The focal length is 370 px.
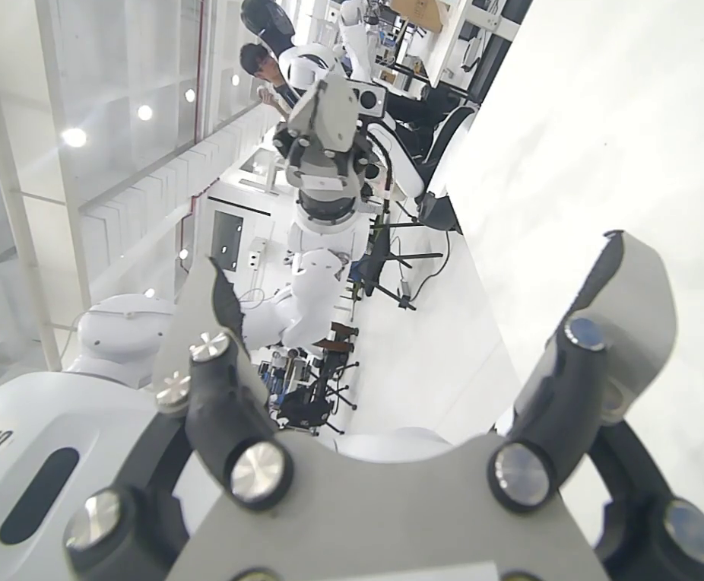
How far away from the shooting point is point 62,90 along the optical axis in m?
3.460

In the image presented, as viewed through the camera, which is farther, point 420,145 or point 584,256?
point 420,145

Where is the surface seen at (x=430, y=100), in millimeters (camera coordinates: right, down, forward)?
(540, -1261, 2051)

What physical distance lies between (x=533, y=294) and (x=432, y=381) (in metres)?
2.082

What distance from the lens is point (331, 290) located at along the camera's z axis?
0.495m

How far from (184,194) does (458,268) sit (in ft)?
14.404

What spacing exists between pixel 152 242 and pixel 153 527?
5.574m

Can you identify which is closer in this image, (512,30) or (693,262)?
(693,262)

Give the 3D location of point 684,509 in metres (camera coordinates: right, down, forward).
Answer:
(0.060, 0.039, 0.059)

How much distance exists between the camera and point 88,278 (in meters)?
4.412

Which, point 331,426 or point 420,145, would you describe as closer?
point 420,145

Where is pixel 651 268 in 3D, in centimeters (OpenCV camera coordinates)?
(7.1, -0.5, 7.1)

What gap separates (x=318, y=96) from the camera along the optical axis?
0.750 feet

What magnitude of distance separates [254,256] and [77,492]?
555.2 centimetres

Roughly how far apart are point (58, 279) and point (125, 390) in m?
4.671

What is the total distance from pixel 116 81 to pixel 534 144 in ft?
16.435

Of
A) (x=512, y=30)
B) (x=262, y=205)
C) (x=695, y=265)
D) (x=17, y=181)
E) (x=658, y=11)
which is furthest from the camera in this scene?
(x=262, y=205)

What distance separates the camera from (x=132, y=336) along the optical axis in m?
0.552

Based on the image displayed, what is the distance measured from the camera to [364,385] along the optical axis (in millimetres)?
3971

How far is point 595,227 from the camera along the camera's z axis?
0.236 meters

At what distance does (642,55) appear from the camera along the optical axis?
21.2 centimetres

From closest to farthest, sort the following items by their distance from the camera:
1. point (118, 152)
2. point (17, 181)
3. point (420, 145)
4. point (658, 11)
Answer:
point (658, 11)
point (420, 145)
point (17, 181)
point (118, 152)

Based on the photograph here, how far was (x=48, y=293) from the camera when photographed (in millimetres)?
4276
